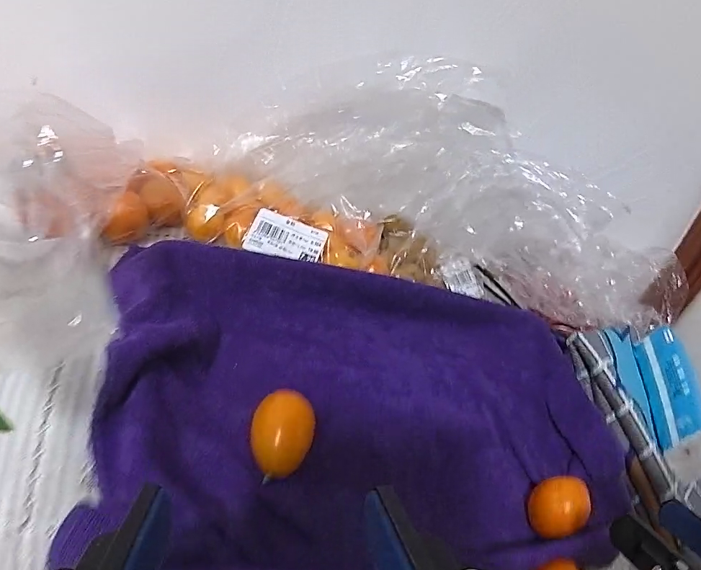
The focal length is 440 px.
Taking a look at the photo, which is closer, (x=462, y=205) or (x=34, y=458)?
(x=34, y=458)

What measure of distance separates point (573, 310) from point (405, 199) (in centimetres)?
22.0

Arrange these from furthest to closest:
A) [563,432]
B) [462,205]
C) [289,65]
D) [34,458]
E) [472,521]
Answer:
[462,205] → [289,65] → [563,432] → [472,521] → [34,458]

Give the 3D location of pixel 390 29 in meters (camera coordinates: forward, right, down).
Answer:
(0.352, 0.046, -0.232)

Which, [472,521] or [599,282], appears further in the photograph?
[599,282]

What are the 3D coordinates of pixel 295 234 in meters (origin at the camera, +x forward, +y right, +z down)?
(0.340, -0.042, -0.039)

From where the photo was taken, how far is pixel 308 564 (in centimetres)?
17.3

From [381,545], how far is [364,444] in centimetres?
15.6

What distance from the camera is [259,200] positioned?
1.146 feet

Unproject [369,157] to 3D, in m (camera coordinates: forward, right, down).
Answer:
(0.393, 0.021, -0.116)

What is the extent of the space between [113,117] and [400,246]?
0.278 metres

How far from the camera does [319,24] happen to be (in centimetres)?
33.8

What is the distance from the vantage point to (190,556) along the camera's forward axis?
138 millimetres

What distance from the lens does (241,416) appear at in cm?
22.3

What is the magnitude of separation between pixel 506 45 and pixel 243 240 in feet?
1.058

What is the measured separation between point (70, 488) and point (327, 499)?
0.422ft

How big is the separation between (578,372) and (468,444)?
16.2cm

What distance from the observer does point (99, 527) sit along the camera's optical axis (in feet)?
0.374

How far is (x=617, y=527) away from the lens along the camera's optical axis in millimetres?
164

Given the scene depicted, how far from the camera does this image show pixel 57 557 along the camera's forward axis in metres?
0.105

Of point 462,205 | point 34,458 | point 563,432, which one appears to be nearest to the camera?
point 34,458

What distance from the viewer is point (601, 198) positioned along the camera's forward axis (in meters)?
0.387

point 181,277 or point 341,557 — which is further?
point 181,277
